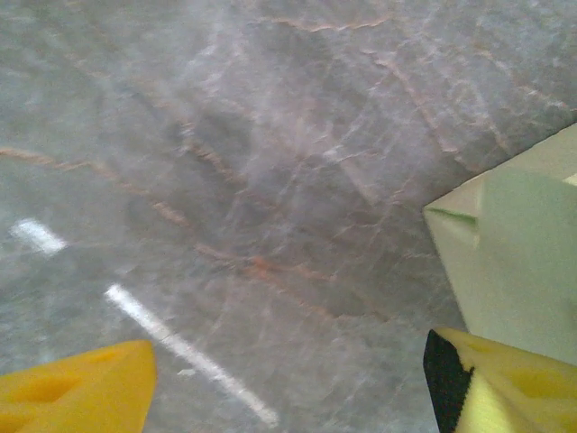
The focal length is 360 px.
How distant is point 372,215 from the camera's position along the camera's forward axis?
158 mm

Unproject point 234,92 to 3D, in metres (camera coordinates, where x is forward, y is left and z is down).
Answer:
(0.137, 0.019, -0.048)

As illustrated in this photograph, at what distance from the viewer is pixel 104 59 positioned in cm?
12.6

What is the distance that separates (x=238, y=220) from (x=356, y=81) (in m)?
0.075

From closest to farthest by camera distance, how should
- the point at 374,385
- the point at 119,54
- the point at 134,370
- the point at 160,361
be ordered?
1. the point at 134,370
2. the point at 119,54
3. the point at 160,361
4. the point at 374,385

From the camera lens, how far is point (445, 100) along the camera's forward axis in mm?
155

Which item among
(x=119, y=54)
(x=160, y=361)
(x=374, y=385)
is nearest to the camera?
(x=119, y=54)

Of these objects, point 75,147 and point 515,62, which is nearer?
point 75,147

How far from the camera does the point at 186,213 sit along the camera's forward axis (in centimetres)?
14.2

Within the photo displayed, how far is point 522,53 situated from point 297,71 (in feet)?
0.343

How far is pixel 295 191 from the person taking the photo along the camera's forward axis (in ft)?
0.489

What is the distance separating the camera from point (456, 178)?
6.43 inches

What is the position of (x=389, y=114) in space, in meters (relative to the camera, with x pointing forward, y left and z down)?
(0.151, -0.045, -0.044)

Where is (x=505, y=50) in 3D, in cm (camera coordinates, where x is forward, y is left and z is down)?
(15.6, -9.8, -7.4)

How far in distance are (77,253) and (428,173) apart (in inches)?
5.95

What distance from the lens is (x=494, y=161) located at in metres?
0.166

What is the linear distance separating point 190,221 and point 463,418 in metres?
0.110

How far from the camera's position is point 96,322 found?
14.3 centimetres

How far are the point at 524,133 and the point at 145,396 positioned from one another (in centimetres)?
18.7

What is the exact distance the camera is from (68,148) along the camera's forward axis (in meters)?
0.129

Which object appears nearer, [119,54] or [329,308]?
[119,54]

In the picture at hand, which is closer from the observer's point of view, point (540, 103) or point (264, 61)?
point (264, 61)

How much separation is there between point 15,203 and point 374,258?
146 mm
